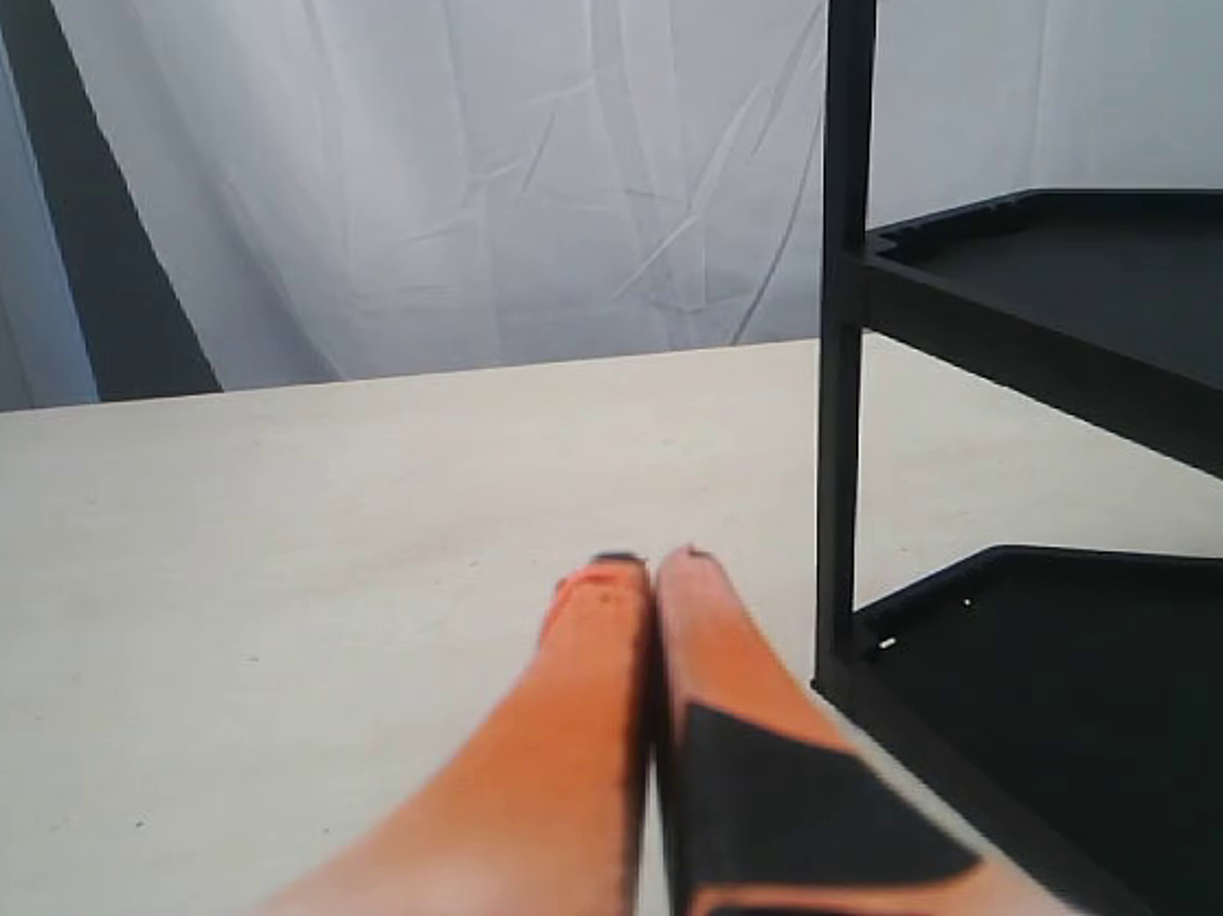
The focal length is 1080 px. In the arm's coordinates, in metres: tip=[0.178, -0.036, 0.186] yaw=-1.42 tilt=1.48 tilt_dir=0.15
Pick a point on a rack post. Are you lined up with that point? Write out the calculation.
Rack post: at (844, 302)
Spot straight below the gripper: below the picture
Offset right in the picture ≈ 0.063 m
Offset up in the picture ≈ 0.223 m
Picture right, in the arm's axes = (cos(yaw), sin(yaw)) = (cos(-1.42), sin(-1.42)) = (0.150, -0.989)
Picture up, in the arm's axes = (-sin(yaw), cos(yaw)) = (0.989, 0.150)
Move = offset right × picture right + offset up × picture up = 0.063 × (0.150, -0.989) + 0.223 × (0.989, 0.150) = (0.230, -0.029) m
New position = tip + move = (0.178, -0.036) + (0.230, -0.029) = (0.408, -0.065) m
Length of the move = √(0.230² + (-0.029)²) = 0.232 m
Lined up (within 0.02 m)? 0.232 ≥ 0.02, so no
